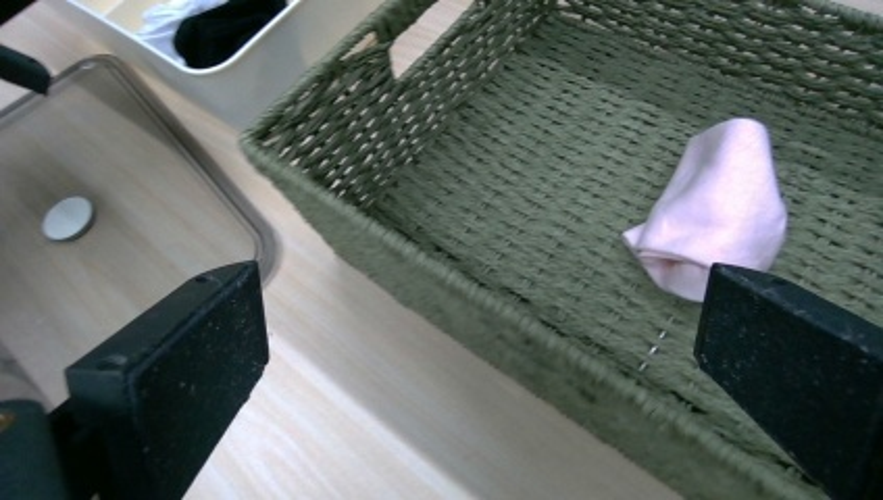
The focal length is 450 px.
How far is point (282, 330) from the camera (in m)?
0.279
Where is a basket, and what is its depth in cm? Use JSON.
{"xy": [459, 157], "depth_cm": 30.8}
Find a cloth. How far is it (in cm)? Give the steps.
Location: (719, 209)
Edges: (668, 290), (769, 147)
Apparent size = √((769 − 668)² + (290 − 147)²) = 175 px
Physical size ≈ 8.6 cm
Depth = focal length × physical size ÷ apparent size = 450 × 8.6 ÷ 175 = 22.1 cm
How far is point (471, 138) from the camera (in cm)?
31.4
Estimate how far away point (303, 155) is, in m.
0.219
